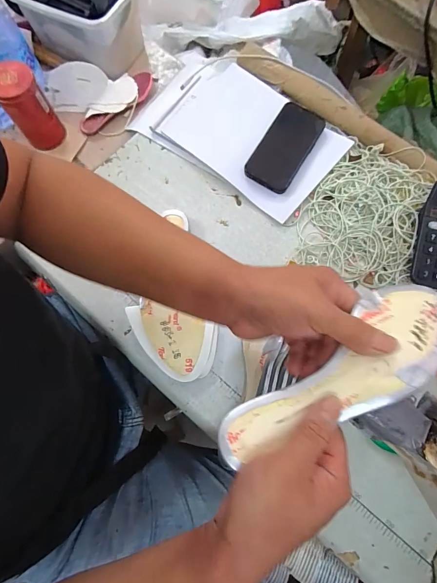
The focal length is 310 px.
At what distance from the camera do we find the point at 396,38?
77.7 centimetres

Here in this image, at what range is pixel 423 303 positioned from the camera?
0.275m

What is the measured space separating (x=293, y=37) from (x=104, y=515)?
120.5 cm

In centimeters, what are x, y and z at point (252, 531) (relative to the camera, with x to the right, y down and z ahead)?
(2.2, 15.3, 18.2)

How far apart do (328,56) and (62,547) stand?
142.1 centimetres

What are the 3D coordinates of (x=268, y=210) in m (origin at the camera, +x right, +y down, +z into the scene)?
(0.079, -0.121, 0.496)

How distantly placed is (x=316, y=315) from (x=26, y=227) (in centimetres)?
27.7

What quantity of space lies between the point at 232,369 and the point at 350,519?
23.7 cm

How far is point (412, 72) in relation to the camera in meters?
1.147

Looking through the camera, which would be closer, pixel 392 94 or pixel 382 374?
pixel 382 374

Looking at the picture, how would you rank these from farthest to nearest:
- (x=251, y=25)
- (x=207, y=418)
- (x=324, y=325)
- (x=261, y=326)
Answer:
(x=251, y=25) → (x=207, y=418) → (x=261, y=326) → (x=324, y=325)

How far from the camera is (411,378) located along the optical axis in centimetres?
23.1

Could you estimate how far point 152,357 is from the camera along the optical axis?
16.38 inches

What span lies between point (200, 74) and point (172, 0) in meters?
0.379

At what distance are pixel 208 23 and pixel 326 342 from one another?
92.5cm

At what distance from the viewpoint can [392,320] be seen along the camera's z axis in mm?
257

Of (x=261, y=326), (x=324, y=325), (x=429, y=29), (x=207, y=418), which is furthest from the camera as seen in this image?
(x=429, y=29)

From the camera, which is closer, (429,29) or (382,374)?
(382,374)

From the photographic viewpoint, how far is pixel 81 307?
0.478 meters

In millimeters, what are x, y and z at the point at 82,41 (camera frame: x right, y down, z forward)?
(-225, -413, 587)

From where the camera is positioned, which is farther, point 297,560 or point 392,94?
point 392,94

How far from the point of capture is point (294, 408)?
0.791 ft

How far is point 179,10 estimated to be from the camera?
0.828 meters
